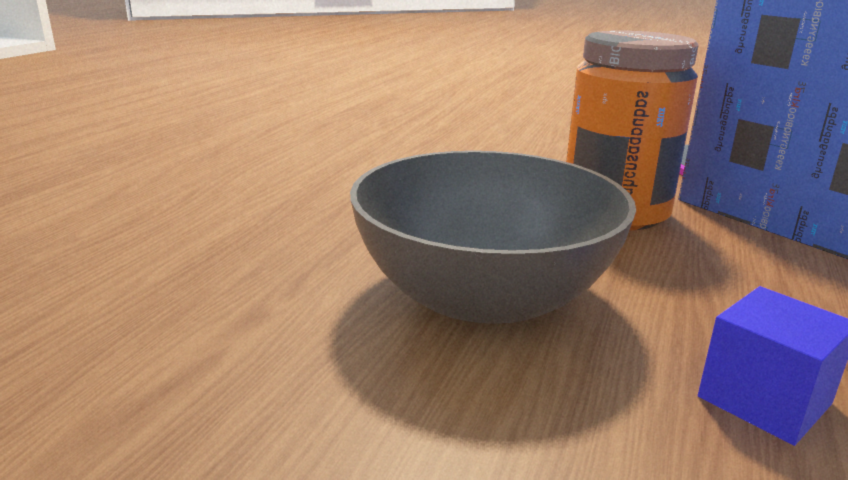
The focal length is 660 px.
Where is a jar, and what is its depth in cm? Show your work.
Location: (635, 115)
Edges: (571, 117), (685, 137)
Size in the image = sqrt((685 - 571)^2 + (137 - 117)^2) = 116 px
Physical size: about 6.9 cm
Depth = focal length * physical size / size in the image = 660 * 6.9 / 116 = 39.3 cm
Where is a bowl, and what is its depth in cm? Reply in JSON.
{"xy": [490, 219], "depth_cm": 38.4}
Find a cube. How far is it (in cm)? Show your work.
Location: (775, 362)
Edges: (710, 341), (837, 388)
Size in the image = sqrt((837 - 710)^2 + (388 - 341)^2) = 135 px
Physical size: about 5.1 cm
Depth = focal length * physical size / size in the image = 660 * 5.1 / 135 = 24.9 cm
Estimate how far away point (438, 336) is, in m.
0.31
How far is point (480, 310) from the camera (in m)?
0.29
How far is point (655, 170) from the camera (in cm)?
40.2
